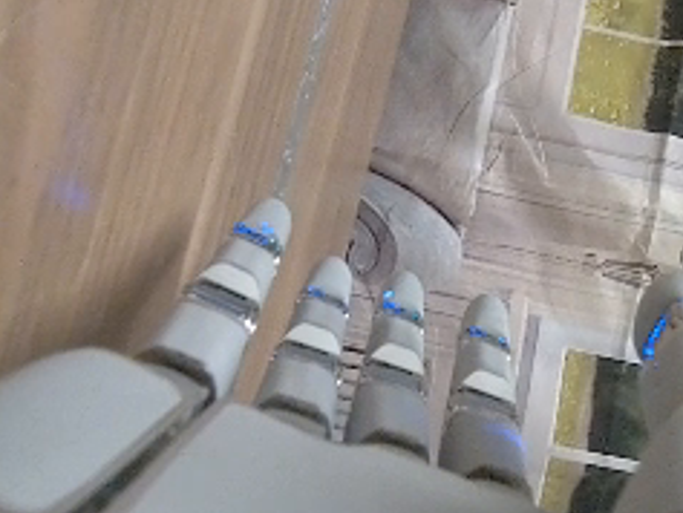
Depth reading at the point at (451, 289)?
In camera coordinates, the point at (451, 289) has a depth of 22.5 inches.
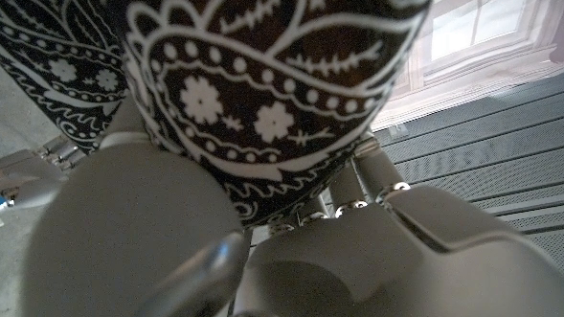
Depth reading at the point at (483, 163)?
In camera coordinates, the point at (483, 163) has a depth of 48.9 inches.
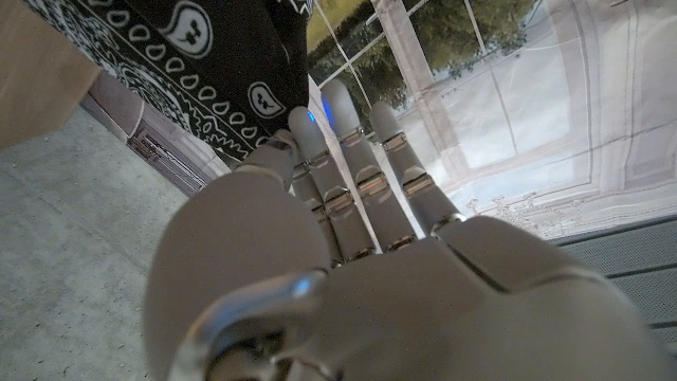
Depth reading at the point at (59, 40)?
In camera coordinates, the point at (59, 40) has a depth of 15.0 inches.
